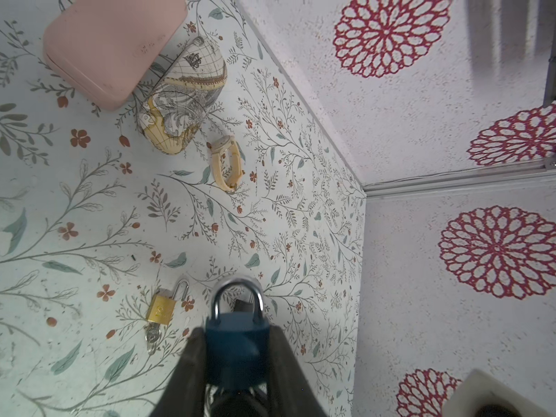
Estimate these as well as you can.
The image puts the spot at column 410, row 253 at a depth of 73.4 cm.
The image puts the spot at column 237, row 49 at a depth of 36.9 cm.
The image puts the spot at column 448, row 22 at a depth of 42.9 cm.
